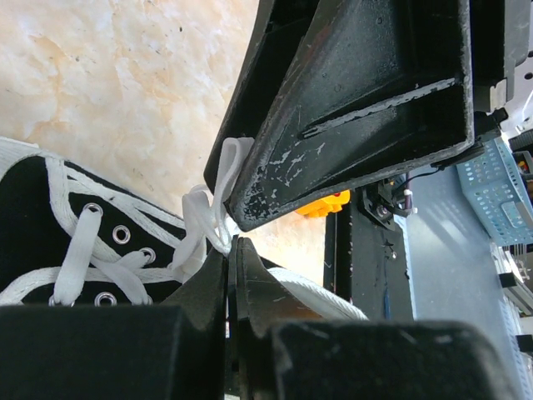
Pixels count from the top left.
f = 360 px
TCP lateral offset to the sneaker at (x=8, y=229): Left: 85 millimeters.
